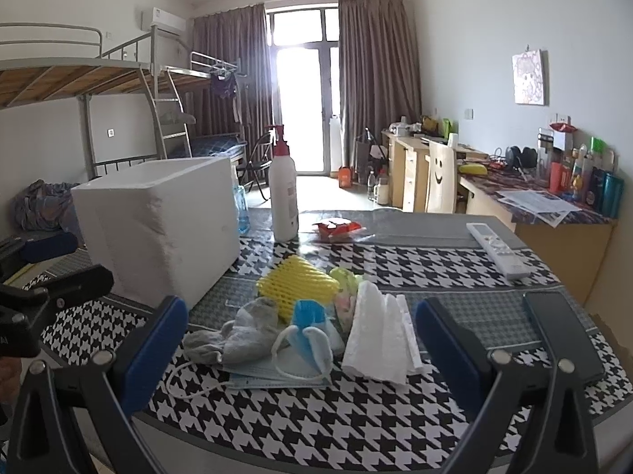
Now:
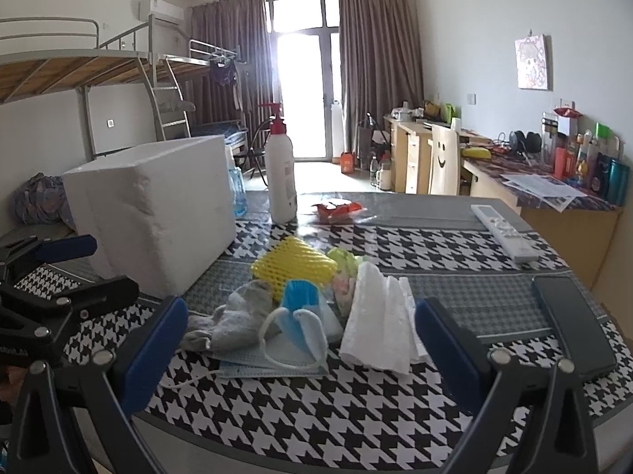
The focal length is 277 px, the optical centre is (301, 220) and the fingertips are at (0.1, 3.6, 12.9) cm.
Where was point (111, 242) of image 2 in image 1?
[121, 258]
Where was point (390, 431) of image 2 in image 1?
[389, 436]
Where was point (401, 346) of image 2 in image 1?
[399, 359]
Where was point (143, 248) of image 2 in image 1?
[153, 265]
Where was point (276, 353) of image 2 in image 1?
[284, 366]
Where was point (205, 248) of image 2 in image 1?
[212, 265]
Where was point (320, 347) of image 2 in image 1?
[325, 361]
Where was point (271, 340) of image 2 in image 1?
[279, 354]
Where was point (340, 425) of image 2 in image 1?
[342, 431]
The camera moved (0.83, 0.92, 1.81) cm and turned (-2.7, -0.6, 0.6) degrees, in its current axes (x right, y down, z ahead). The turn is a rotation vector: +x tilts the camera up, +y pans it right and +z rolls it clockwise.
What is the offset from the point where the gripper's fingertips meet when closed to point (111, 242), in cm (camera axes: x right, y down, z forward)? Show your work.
Same point in image 1: (121, 258)
Lens distortion: too large to triangulate
Depth ≈ 27.2 cm
Right of the camera ≈ -22.6 cm
Down from the camera ≈ 2.7 cm
From the fingertips = (right, down, depth) - fingertips = (-22.6, 2.7, 27.2) - (0.1, 3.6, 12.9) = (-22.7, -0.9, 14.3) cm
Between the fingers? no
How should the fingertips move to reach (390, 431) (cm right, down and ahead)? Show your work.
Same point in image 1: (389, 436)
Lens distortion: too large to triangulate
Depth ≈ 14.3 cm
Right of the camera ≈ 6.2 cm
Down from the camera ≈ 14.7 cm
From the fingertips = (right, down, depth) - fingertips = (6.2, 14.7, 14.3) - (0.1, 3.6, 12.9) = (6.1, 11.1, 1.4) cm
Between the fingers? no
